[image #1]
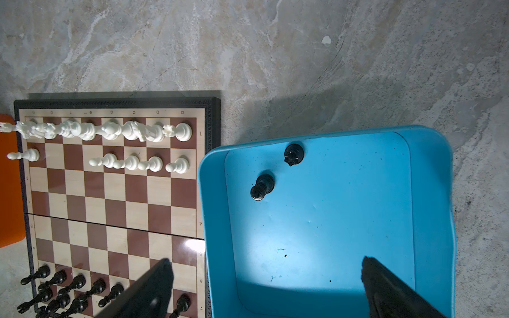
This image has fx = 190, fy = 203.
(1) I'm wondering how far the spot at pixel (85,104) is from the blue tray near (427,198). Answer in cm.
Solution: 36.7 centimetres
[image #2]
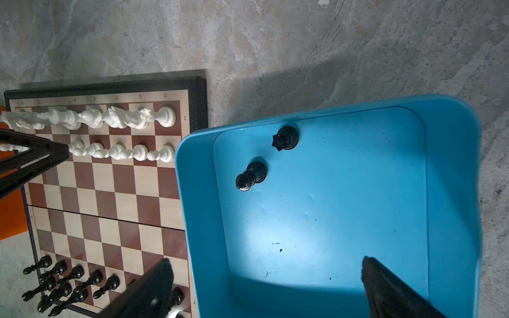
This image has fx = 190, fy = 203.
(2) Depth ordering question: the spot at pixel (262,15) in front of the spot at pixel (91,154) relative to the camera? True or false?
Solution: true
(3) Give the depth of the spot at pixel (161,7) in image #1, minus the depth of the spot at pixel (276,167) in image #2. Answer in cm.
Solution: 4.4 centimetres
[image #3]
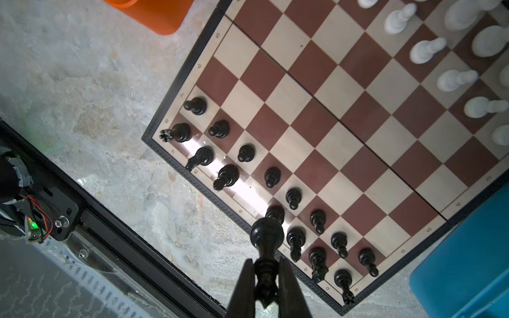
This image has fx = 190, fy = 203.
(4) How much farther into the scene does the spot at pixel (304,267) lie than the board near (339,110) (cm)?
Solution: 3.8 centimetres
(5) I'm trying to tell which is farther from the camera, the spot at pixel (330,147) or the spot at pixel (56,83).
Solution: the spot at pixel (56,83)
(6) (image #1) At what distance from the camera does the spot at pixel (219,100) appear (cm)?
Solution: 21.2 centimetres
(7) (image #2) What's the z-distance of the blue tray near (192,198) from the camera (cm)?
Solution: 16.0 centimetres
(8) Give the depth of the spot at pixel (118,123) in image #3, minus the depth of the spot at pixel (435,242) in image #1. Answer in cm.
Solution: 9.6 centimetres
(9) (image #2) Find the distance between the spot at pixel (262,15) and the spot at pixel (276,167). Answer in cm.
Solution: 12.7 centimetres
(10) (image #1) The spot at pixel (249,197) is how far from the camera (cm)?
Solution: 21.1 centimetres
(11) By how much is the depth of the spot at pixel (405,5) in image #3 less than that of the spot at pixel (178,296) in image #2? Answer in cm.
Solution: 7.2 centimetres
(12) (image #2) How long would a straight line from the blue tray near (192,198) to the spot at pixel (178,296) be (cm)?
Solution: 12.9 centimetres
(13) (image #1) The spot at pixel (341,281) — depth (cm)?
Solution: 19.2 centimetres
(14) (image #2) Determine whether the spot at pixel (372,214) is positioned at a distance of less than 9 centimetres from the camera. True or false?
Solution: false
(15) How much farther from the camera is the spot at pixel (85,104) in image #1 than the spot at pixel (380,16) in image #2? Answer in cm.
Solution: 10.5 centimetres
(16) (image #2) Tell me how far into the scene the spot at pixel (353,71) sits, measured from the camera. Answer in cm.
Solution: 15.1 centimetres
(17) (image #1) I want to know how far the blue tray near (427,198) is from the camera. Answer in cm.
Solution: 14.3 centimetres
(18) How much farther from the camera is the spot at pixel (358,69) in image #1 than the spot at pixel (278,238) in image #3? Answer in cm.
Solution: 6.8 centimetres
